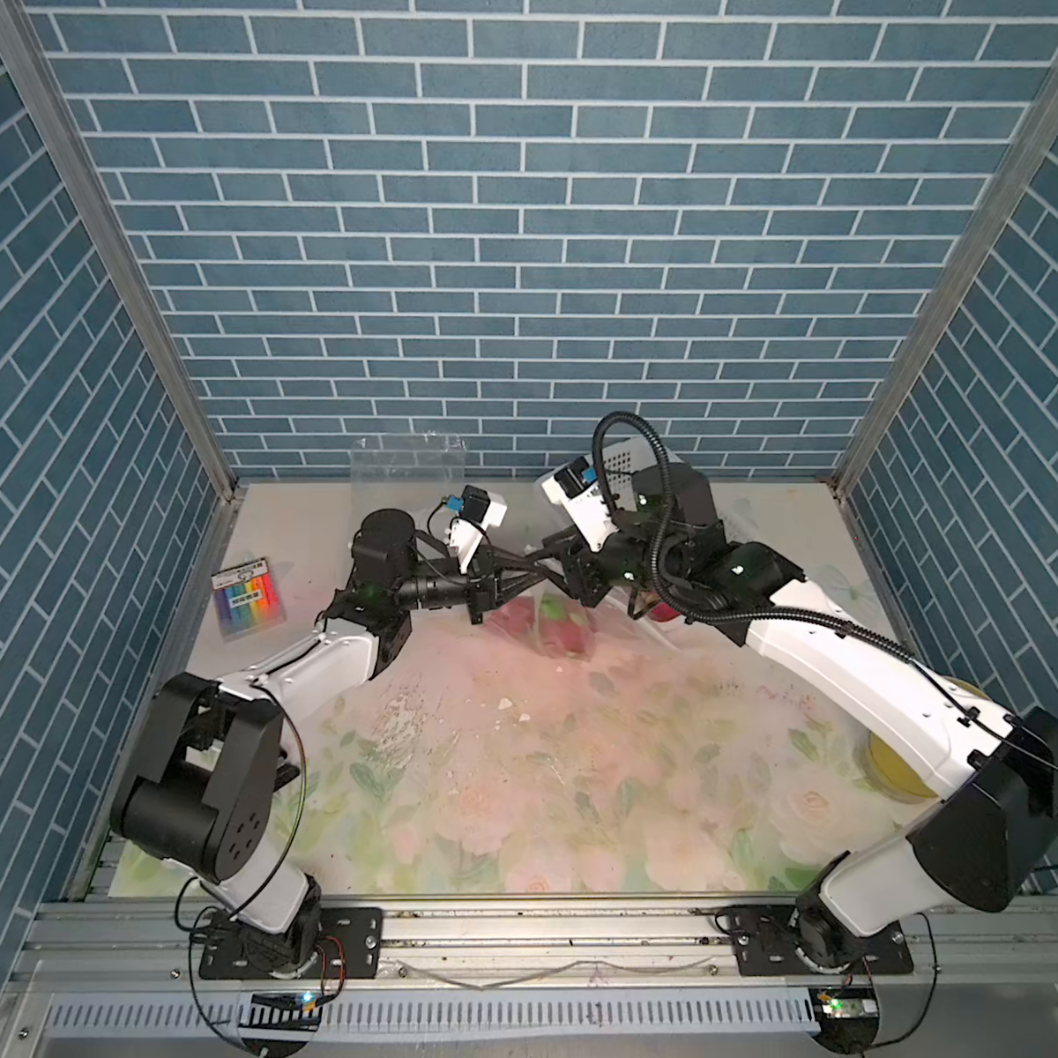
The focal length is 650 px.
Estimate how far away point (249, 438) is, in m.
1.196
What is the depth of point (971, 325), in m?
0.942
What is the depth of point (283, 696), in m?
0.511
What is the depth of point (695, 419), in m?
1.161
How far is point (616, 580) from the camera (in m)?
0.665
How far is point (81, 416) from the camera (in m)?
0.851
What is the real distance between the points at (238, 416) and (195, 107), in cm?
49.0
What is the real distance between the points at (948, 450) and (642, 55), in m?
0.711
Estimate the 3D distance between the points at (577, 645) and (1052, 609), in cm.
58.4
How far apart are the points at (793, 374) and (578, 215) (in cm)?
46.5
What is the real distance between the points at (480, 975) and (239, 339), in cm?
95.2
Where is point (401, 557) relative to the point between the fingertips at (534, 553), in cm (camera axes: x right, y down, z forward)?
-14.4, 0.3, -7.0
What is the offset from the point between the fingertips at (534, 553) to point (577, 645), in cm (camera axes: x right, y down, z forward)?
6.3, 12.9, 13.0
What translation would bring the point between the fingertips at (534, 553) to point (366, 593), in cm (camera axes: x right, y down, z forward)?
-18.3, 4.2, -6.2
